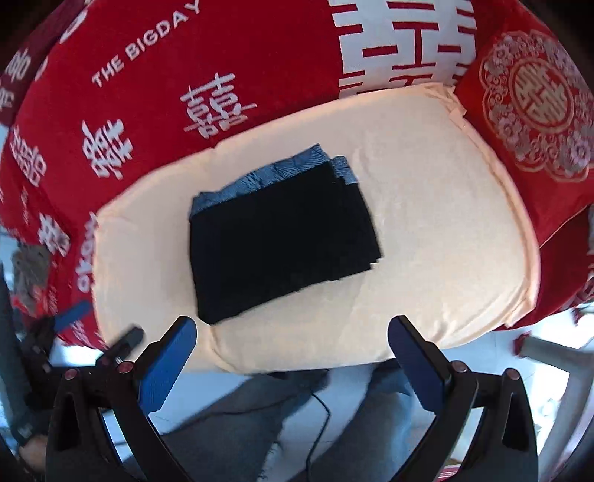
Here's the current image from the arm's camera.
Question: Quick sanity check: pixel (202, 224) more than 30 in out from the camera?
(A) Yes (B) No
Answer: B

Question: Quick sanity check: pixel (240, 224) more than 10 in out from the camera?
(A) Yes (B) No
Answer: A

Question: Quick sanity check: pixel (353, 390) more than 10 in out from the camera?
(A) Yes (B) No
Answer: A

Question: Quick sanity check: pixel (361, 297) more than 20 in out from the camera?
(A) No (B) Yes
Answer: A

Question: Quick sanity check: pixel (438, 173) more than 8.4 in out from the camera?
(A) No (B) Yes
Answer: B

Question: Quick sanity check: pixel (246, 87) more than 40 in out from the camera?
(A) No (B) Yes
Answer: A

